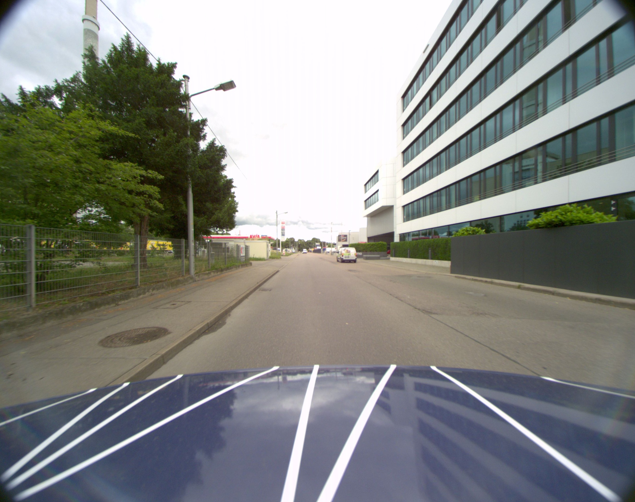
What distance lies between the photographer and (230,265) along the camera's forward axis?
14.6 metres

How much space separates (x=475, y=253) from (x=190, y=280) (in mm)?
12349

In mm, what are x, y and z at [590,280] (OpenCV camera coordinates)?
(7333, 780, 6115)

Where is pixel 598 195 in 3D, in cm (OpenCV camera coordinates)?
(1222, -239, 989)

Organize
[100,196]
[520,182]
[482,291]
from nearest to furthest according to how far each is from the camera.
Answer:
[100,196], [482,291], [520,182]

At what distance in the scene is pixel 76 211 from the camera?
17.5 ft

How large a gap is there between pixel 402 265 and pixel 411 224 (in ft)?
29.8

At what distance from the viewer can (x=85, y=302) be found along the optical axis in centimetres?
530

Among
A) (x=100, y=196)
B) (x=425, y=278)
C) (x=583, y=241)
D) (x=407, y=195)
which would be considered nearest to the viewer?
(x=100, y=196)

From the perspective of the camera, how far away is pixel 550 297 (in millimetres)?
6598

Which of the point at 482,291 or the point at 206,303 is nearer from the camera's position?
the point at 206,303

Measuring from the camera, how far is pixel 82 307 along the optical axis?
4.94 m

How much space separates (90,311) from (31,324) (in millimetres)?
1046

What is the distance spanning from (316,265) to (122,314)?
61.6 feet

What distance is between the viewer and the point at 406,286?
31.1ft

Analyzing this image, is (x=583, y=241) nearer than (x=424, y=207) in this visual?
Yes

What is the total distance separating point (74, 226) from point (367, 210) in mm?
44562

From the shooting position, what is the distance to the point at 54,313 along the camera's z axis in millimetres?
4486

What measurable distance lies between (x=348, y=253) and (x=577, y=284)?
18.9 m

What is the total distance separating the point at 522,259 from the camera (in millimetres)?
8040

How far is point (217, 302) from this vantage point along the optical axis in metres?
6.94

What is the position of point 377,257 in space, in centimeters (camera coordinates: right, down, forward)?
(828, 89, 3134)

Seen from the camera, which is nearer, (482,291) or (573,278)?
(573,278)
